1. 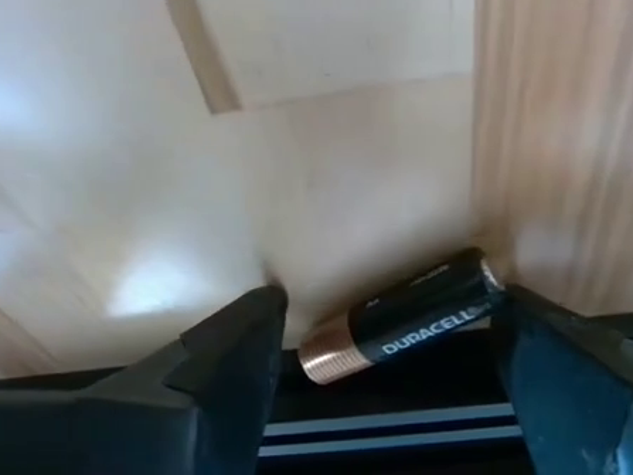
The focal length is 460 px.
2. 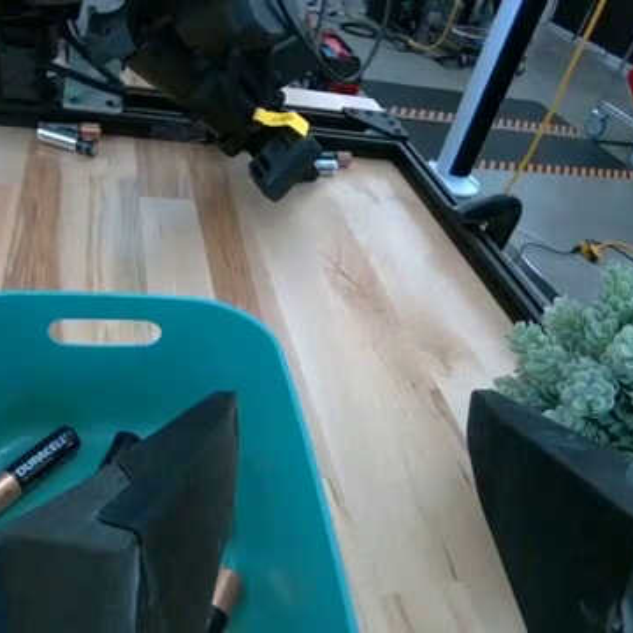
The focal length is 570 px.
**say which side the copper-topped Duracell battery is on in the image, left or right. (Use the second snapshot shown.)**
Left.

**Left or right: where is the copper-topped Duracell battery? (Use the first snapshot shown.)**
Right.

